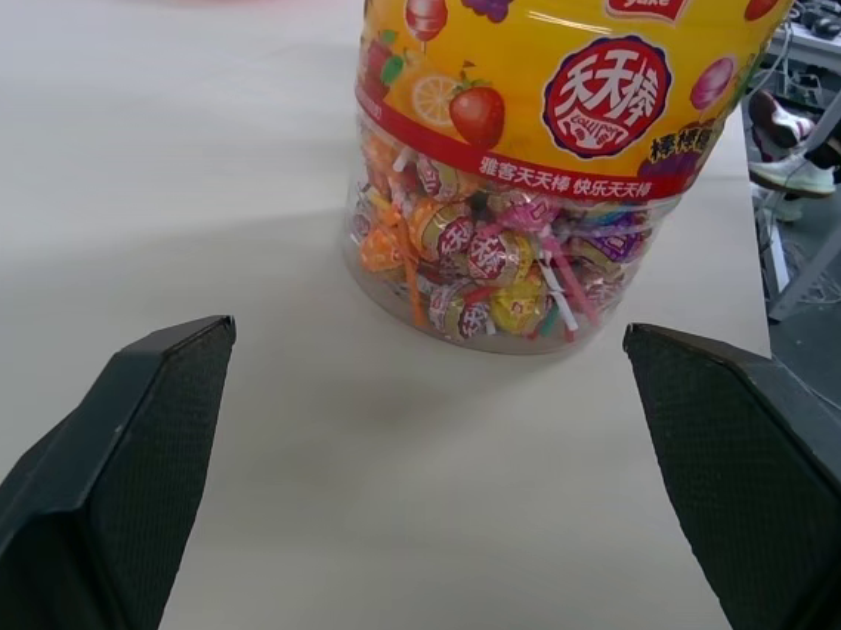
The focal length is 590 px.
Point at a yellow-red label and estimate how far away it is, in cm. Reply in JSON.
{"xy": [563, 71], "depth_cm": 13.6}
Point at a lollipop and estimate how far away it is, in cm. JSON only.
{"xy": [708, 90], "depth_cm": 14.1}
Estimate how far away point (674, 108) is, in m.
0.141
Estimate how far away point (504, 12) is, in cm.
13.3
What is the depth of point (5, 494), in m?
0.057
